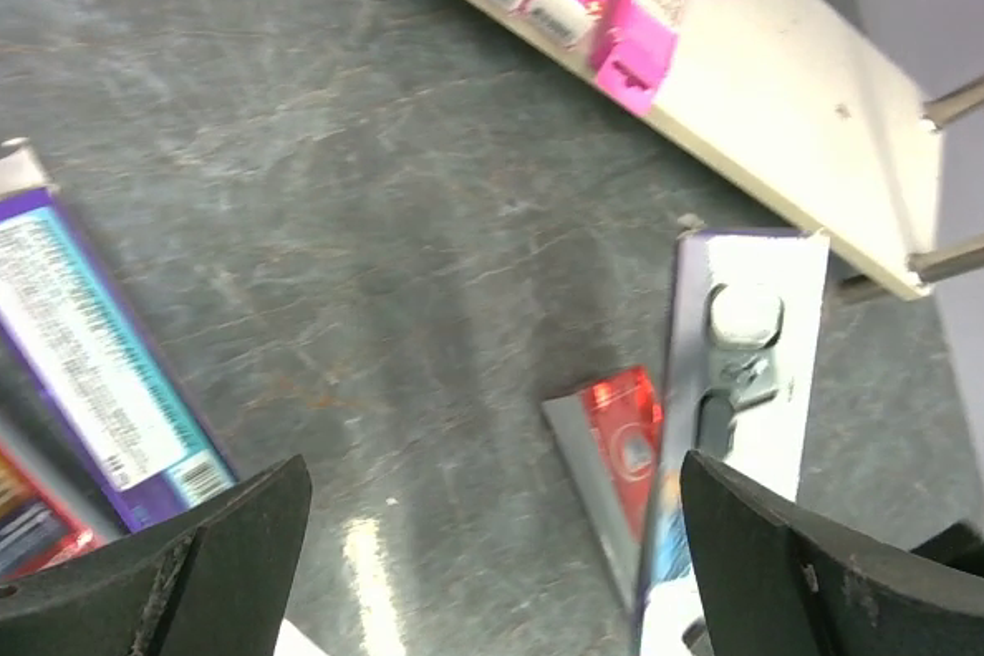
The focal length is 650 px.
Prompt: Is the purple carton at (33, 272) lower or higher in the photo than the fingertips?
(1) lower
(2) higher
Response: (2) higher

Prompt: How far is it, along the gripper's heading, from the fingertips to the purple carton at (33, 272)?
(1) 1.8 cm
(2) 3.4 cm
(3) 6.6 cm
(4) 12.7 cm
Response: (4) 12.7 cm

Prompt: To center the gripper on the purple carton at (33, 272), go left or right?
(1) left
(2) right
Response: (1) left

